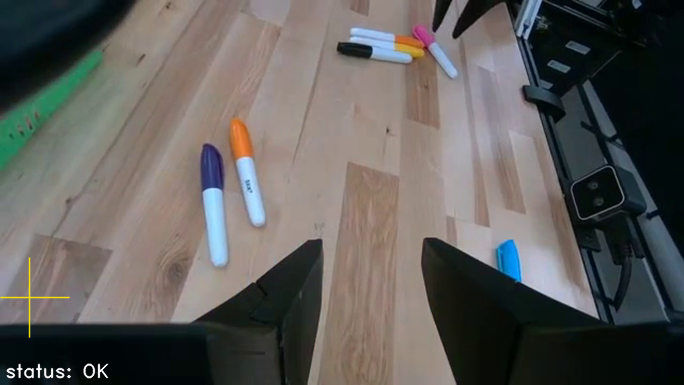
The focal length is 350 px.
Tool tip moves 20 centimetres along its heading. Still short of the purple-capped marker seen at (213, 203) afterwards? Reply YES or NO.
NO.
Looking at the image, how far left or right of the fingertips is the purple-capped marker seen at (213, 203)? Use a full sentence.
Compared with the fingertips, the purple-capped marker seen at (213, 203) sits off to the side by 9.5 centimetres left.
